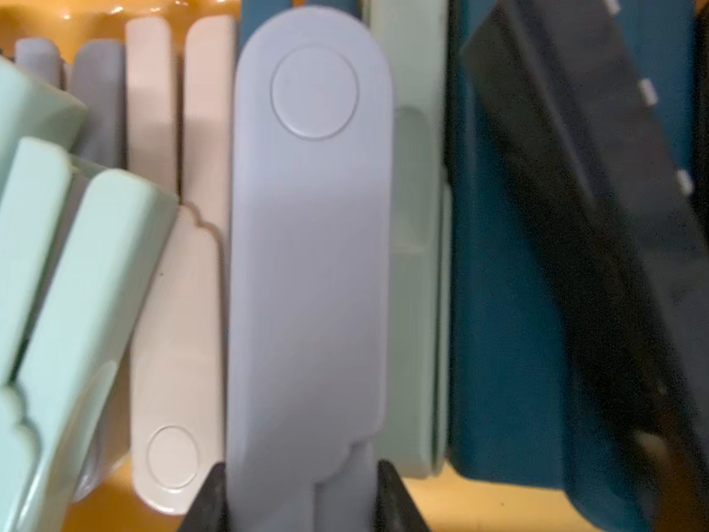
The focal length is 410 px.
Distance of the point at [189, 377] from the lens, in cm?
11.3 cm

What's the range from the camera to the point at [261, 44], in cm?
6.9 cm

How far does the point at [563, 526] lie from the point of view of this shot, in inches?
5.6 in

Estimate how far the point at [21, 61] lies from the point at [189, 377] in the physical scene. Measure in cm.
11.1 cm

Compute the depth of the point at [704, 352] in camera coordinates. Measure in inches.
3.2 in

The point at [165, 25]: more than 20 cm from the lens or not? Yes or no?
No

